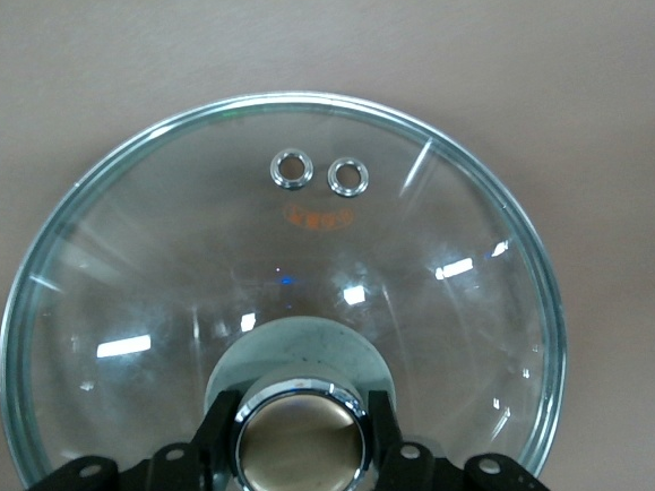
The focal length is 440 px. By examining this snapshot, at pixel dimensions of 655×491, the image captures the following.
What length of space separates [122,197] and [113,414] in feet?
0.310

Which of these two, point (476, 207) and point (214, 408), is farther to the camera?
point (476, 207)

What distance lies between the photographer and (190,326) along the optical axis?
18.5cm

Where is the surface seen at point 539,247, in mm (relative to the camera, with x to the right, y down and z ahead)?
(96, 1, 198)

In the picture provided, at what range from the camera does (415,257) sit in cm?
19.1

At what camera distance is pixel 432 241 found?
0.625 feet

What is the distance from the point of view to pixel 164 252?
177 mm

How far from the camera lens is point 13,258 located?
7.23 inches

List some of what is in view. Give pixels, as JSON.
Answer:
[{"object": "clear lid", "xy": [281, 266]}]

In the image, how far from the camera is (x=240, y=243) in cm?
18.0

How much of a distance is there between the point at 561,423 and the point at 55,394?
0.266 m

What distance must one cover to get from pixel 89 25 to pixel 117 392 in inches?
5.74

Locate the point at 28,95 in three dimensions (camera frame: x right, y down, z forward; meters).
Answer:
(-0.113, -0.057, 0.165)

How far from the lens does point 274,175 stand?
17.7cm

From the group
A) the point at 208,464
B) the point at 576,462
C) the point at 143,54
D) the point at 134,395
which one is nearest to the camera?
the point at 208,464

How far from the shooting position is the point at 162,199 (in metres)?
0.173

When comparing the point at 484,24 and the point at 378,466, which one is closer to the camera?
the point at 378,466

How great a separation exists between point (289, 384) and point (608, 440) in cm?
24.3
